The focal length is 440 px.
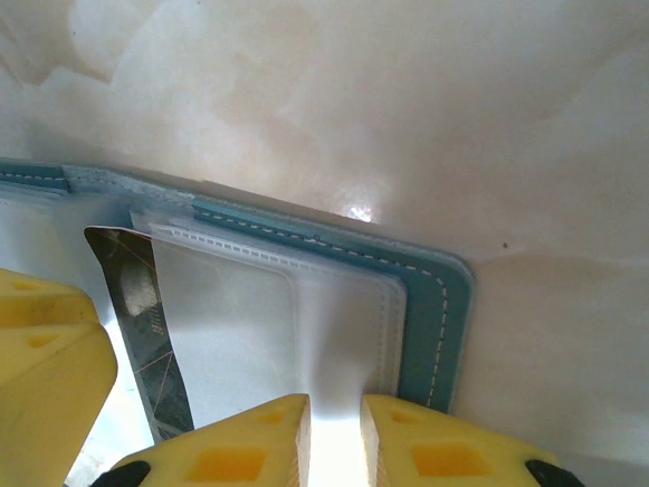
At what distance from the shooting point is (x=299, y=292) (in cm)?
8.2

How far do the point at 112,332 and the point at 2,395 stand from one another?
0.152 ft

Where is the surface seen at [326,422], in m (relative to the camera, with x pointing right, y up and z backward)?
(0.001, -0.040, -0.097)

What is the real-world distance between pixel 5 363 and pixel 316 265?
5.8 centimetres

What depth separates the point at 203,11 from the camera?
74mm

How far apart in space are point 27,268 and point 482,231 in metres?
0.112

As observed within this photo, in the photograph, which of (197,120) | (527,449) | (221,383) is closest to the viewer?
(527,449)

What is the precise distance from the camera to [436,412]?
0.079 meters

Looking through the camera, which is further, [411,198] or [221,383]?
[221,383]

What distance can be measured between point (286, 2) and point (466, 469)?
7.8cm

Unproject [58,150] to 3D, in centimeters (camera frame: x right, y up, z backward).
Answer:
(-6.9, 2.4, -11.5)

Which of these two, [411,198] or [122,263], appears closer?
[411,198]

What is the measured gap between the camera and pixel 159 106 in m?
0.089

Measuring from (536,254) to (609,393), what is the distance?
27mm

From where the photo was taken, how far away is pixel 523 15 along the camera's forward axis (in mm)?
51

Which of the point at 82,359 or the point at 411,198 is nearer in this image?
the point at 411,198

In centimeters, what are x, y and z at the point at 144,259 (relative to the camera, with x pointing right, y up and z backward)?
(-4.0, -0.4, -9.8)

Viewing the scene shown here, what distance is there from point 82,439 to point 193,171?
0.200 feet

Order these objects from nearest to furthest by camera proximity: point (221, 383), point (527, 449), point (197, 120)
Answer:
point (527, 449) < point (197, 120) < point (221, 383)

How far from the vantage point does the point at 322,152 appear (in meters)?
0.075

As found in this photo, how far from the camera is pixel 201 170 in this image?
9.1cm

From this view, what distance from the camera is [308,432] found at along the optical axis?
0.090 metres

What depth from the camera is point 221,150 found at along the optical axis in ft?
0.283
